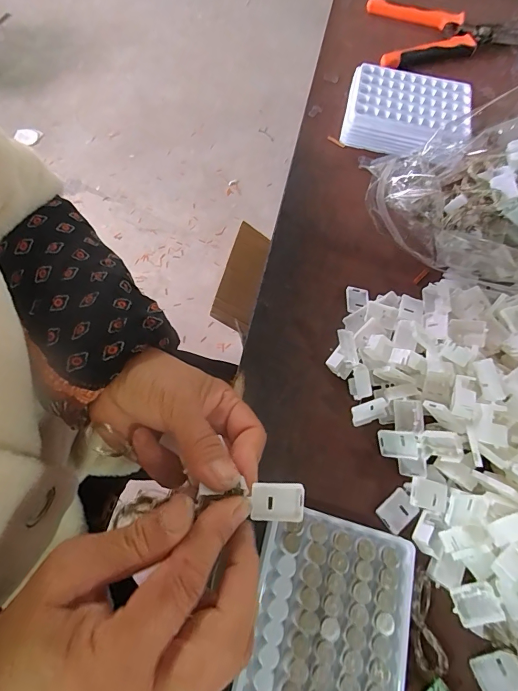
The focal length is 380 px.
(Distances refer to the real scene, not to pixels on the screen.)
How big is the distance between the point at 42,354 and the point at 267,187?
47.54 inches

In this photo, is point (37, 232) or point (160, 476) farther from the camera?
point (37, 232)

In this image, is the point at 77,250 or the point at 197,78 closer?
the point at 77,250

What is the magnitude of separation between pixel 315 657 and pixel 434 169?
1.315 feet

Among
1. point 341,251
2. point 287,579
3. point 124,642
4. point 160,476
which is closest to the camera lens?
point 124,642

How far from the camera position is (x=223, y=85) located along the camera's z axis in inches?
54.87

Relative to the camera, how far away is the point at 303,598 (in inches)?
10.34

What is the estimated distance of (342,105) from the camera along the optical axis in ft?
1.40

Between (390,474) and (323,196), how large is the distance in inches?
10.34

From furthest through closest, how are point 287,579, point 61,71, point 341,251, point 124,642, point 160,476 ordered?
point 61,71 > point 341,251 > point 287,579 > point 160,476 > point 124,642

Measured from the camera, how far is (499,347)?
312 mm

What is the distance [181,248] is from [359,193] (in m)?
0.90

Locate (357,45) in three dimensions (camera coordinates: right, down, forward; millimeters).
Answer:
(126, -382, 443)

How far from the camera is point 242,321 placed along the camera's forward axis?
898mm

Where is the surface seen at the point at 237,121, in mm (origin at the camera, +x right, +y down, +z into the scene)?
(-81, -860, 1351)

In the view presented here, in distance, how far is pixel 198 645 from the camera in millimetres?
170

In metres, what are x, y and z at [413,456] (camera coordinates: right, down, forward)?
(0.112, 0.078, 0.298)

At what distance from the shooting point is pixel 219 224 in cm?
119.4

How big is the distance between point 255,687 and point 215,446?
14.9 cm

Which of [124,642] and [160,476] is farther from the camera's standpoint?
[160,476]

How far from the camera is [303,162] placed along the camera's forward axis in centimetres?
39.5

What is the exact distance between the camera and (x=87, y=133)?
1.30m

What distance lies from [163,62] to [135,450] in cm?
169.5
